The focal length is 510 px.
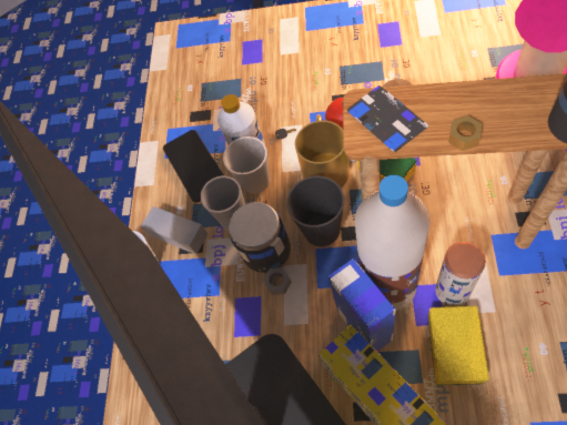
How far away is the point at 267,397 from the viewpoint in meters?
0.754

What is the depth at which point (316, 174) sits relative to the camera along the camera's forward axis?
85.5 centimetres

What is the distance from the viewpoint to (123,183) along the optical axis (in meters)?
2.134

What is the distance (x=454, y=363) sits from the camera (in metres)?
0.705

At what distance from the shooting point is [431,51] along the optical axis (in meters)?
1.014

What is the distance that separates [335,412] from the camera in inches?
28.70

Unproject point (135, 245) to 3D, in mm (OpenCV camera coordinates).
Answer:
(-186, 42, 651)

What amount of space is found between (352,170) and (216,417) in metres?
0.594

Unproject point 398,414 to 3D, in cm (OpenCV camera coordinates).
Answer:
(14.7, 25.6, 63.8)

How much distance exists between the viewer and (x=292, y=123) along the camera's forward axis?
99.0cm

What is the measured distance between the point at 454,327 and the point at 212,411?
440 mm

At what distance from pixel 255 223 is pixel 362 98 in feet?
0.854

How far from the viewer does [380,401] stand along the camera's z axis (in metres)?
0.649

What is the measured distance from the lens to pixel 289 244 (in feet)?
2.782

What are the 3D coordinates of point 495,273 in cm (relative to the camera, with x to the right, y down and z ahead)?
(33.2, 9.6, 79.1)
